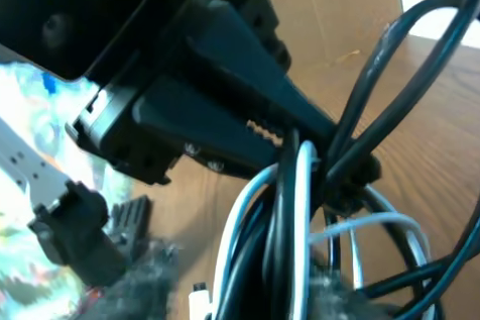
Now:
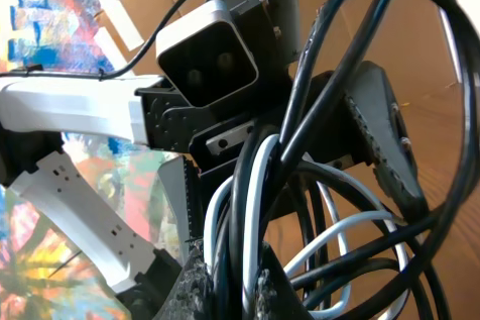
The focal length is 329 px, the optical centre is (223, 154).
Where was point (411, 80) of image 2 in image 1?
[363, 27]
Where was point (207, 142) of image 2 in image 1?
moved
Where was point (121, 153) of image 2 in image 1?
[58, 93]
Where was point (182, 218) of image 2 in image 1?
moved
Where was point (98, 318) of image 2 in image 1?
[41, 267]
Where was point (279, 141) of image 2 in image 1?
moved
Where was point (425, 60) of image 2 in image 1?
[377, 6]
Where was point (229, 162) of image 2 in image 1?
moved
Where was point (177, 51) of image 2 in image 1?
moved
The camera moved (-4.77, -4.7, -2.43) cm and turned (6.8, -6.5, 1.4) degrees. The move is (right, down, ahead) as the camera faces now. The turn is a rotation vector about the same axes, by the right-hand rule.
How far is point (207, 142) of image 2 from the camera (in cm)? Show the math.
Same point in image 1: it moved, so can't triangulate
Estimated depth: about 21.1 cm
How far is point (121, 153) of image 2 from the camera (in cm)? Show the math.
Same point in image 1: (58, 93)
Lens distortion: small
With the camera's turn undone = (58, 93) rotated by (-6.8, 6.5, -1.4) degrees = (103, 138)
Parallax in x = 103 - 121 = -18 px
Pixels from centre = 103 - 223 = -120 px
Depth = (focal length * move right - pixels from centre * move ahead) / parallax = (329 * (-4.77) - (-120) * (-2.43)) / (-18) = (-1569.33 - 291.6) / (-18) = -1860.93 / (-18) = 103.4 cm
